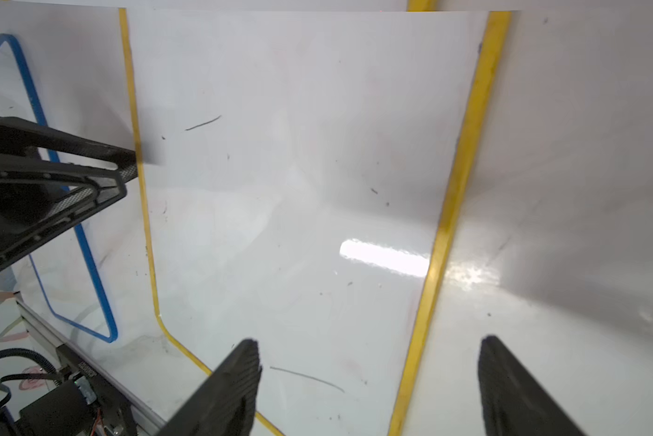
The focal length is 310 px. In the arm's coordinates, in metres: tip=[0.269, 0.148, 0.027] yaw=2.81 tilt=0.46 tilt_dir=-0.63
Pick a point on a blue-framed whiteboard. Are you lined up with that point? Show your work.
Blue-framed whiteboard: pixel (4, 78)
Where the gripper would land: (411, 287)
Gap right in the picture ≈ -0.338 m
Gap up in the picture ≈ 0.071 m
Picture right, in the arm's axes = (cos(yaw), sin(yaw)) = (cos(2.81), sin(2.81)) = (-0.946, 0.326)
Picture up, in the arm's axes = (-sin(yaw), cos(yaw)) = (-0.326, -0.946)
Move = gap right · picture right + gap up · picture up = -0.338 · (-0.946, 0.326) + 0.071 · (-0.326, -0.946) = (0.297, -0.177) m
Target = tip + move = (0.269, 0.148) + (0.297, -0.177) = (0.566, -0.029) m
Length of the move = √(0.297² + (-0.177)²) = 0.346 m
Lined up (within 0.02 m)? 0.346 ≥ 0.02, so no
